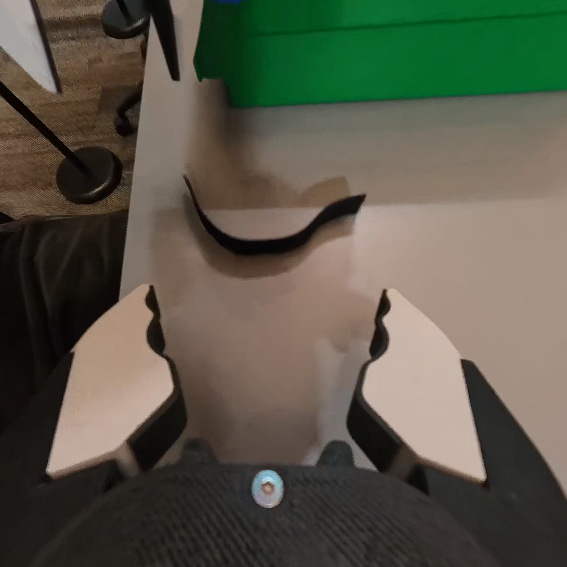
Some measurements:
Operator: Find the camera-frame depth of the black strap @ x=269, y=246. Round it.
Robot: 0.18 m
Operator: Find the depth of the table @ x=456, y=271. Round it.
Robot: 0.18 m
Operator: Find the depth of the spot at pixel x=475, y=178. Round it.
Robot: 0.20 m
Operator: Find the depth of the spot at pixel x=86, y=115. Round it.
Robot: 1.12 m
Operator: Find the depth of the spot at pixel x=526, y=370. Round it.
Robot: 0.16 m
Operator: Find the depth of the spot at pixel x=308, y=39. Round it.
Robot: 0.17 m
